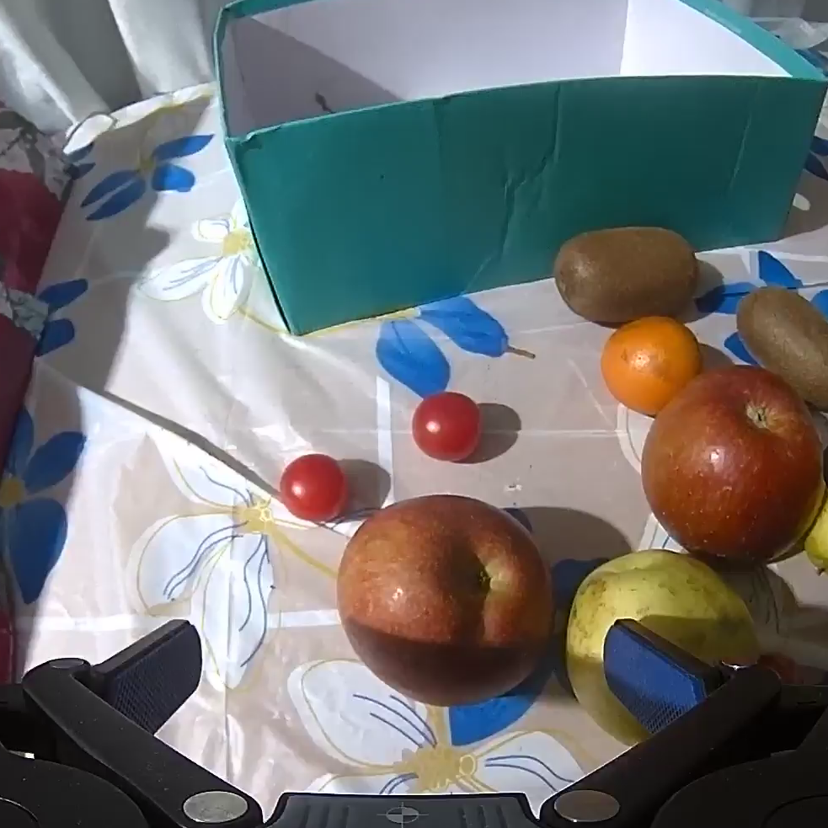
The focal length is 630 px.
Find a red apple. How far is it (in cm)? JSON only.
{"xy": [446, 599], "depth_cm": 16.8}
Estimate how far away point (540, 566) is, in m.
0.182
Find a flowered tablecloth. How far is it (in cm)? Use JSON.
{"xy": [197, 388], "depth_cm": 28.2}
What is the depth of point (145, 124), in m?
0.435
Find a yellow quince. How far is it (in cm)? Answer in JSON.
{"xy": [668, 593], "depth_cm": 16.8}
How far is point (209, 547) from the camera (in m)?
0.240
